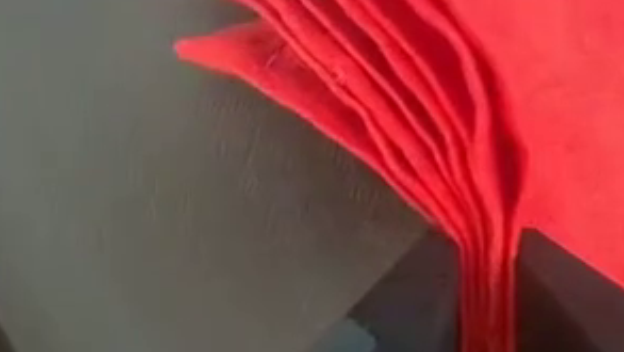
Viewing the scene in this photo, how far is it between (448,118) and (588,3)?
0.167 ft

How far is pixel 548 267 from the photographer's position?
87 millimetres

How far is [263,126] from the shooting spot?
0.561ft

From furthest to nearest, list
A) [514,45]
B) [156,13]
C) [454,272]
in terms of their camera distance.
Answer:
[156,13], [514,45], [454,272]

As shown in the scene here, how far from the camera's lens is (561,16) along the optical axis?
0.140 meters

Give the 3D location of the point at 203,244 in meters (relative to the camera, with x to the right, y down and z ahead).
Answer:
(-0.026, 0.016, 0.174)

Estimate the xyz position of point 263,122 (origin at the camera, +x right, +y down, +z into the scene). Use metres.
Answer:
(-0.011, -0.013, 0.171)

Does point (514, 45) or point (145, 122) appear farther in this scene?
point (145, 122)

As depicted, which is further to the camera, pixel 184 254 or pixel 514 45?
pixel 184 254

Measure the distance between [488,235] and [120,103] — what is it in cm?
10.3

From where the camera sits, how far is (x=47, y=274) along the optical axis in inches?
6.87

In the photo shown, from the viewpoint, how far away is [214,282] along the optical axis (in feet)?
0.572

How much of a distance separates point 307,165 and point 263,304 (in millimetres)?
36

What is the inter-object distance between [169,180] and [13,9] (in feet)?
0.172

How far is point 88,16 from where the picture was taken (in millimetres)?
169

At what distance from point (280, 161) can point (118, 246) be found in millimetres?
43

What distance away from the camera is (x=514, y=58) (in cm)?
13.7

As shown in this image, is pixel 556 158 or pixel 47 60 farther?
pixel 47 60

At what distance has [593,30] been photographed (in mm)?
141

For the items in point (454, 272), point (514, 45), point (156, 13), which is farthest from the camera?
point (156, 13)

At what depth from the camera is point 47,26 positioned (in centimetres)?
17.0

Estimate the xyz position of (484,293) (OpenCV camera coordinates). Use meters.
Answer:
(0.024, 0.016, 0.094)
